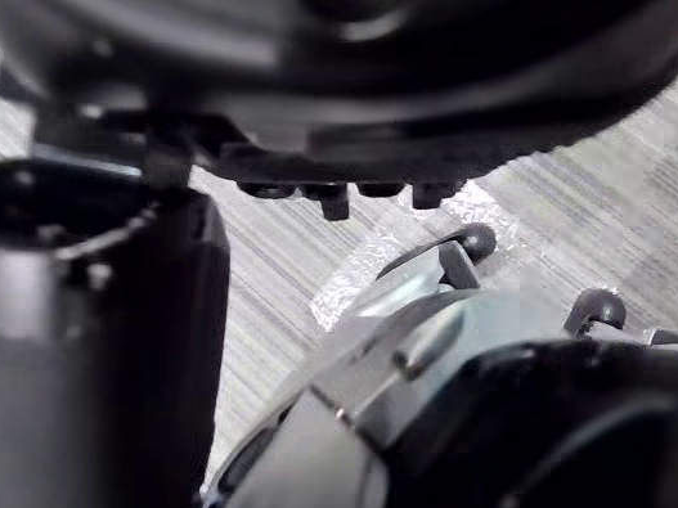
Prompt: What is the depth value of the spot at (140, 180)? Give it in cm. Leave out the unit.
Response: 4.5

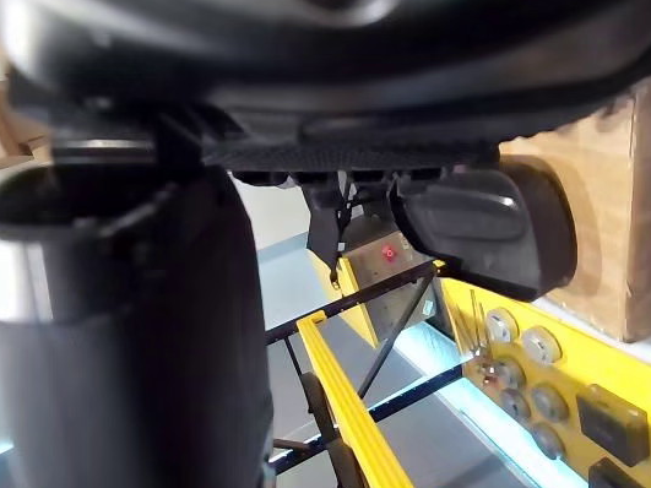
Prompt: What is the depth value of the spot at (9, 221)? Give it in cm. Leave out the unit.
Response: 3.6

